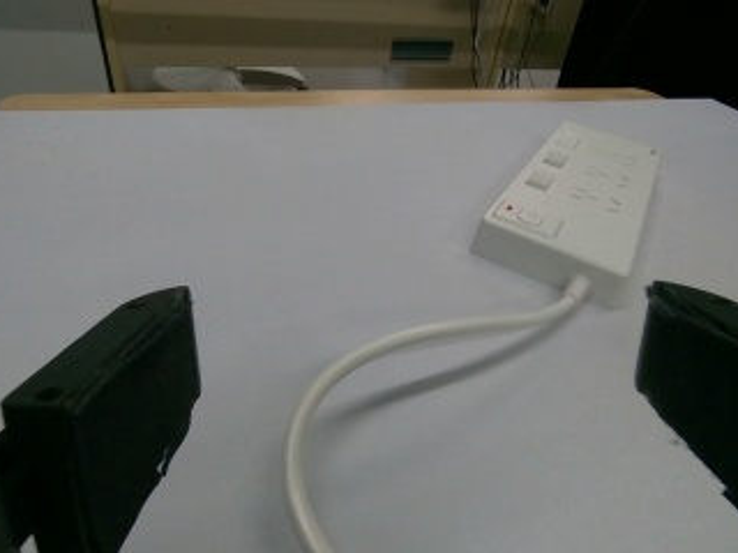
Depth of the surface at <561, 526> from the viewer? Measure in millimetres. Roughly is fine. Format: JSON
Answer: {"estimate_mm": 178}
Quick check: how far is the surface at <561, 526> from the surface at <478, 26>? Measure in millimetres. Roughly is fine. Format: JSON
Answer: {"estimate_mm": 1676}
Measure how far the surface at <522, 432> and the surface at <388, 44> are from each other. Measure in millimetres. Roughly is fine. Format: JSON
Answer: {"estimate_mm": 1533}
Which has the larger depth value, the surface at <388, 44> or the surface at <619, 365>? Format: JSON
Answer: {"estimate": "surface at <388, 44>"}
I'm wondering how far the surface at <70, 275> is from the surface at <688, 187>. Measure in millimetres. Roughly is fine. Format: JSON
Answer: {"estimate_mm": 461}
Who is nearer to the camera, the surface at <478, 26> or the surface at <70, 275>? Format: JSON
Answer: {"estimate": "surface at <70, 275>"}
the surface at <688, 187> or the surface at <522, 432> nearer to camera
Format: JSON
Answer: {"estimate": "surface at <522, 432>"}
